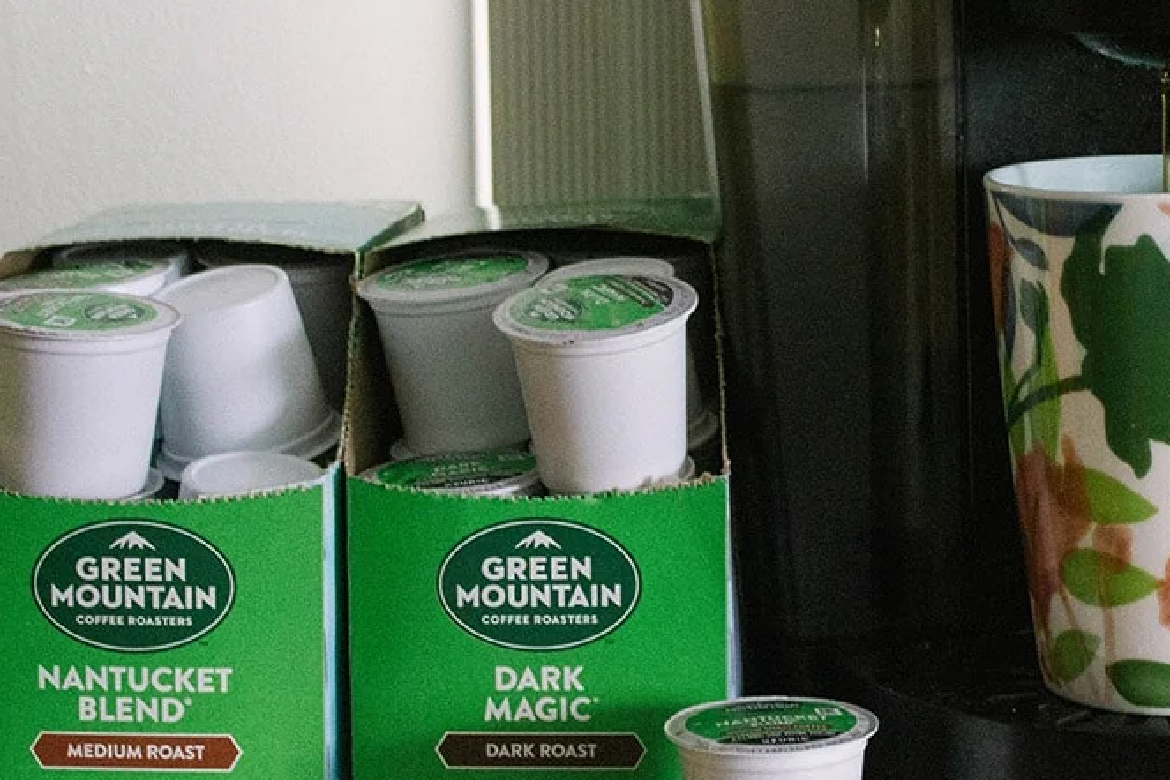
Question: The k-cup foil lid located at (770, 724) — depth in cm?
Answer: 76.7

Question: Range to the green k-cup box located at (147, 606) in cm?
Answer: 78.8

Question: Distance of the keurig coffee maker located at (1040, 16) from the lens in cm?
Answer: 75.9

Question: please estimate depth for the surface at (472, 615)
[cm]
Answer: 79.1

